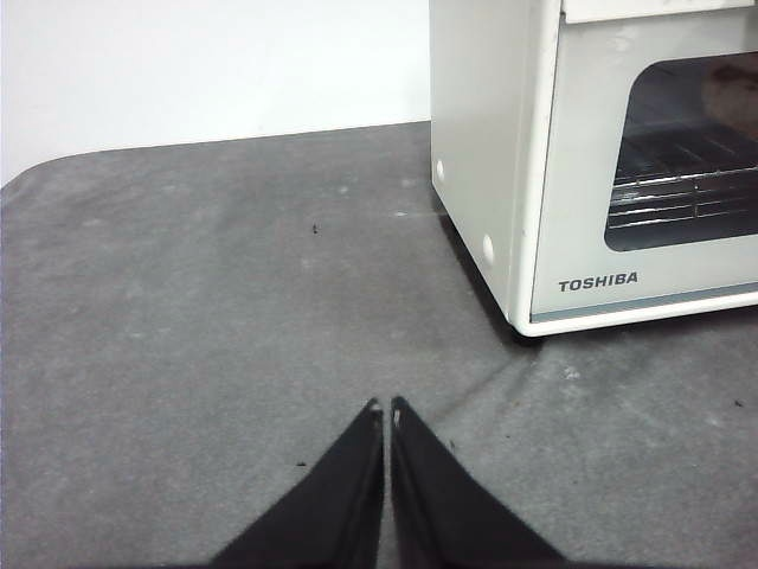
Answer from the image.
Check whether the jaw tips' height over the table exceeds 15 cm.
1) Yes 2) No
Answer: 2) No
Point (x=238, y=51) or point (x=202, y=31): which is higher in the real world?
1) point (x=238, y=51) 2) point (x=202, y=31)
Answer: 2) point (x=202, y=31)
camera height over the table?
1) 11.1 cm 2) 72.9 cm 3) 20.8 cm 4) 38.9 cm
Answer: 3) 20.8 cm
